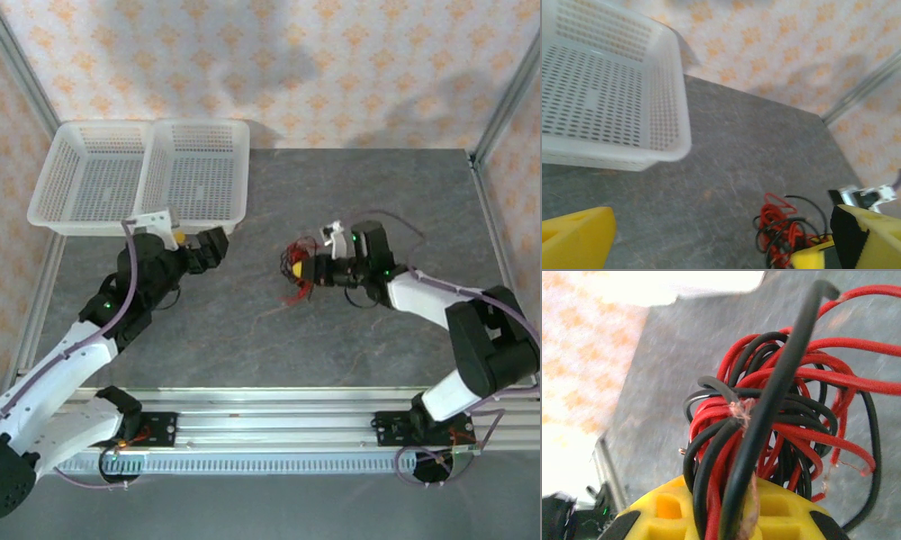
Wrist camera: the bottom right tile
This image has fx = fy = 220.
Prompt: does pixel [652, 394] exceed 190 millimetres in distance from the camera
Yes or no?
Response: Yes.

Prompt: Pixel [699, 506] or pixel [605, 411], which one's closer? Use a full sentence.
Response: Of pixel [605, 411] and pixel [699, 506], the lower depth value goes to pixel [699, 506].

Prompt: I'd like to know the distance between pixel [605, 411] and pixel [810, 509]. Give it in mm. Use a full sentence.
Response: Measured point to point, pixel [605, 411] and pixel [810, 509] are 732 millimetres apart.

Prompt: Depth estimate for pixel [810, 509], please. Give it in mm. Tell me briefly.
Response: The scene depth at pixel [810, 509] is 64 millimetres.

